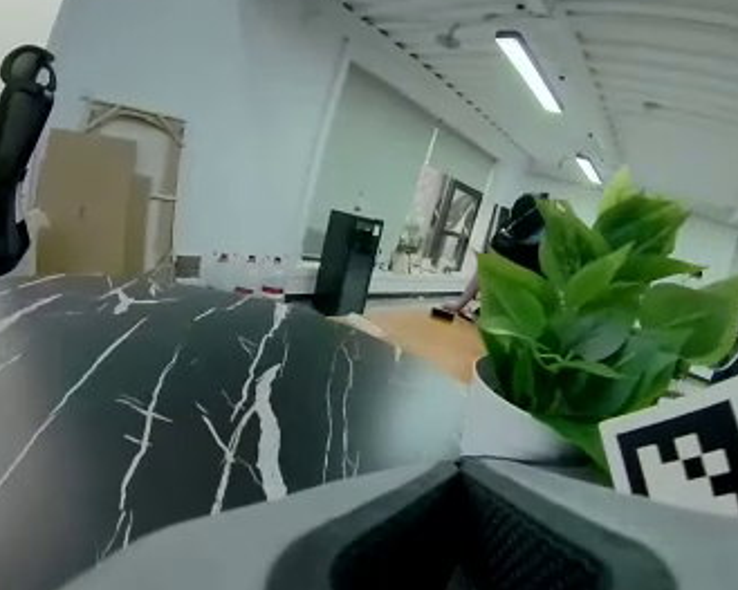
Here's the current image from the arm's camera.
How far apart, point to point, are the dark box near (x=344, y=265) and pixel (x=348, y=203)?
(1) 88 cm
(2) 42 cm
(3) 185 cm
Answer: 1
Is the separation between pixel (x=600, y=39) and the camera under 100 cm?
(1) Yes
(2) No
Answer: 2
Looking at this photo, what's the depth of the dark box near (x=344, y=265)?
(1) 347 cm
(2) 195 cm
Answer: 1
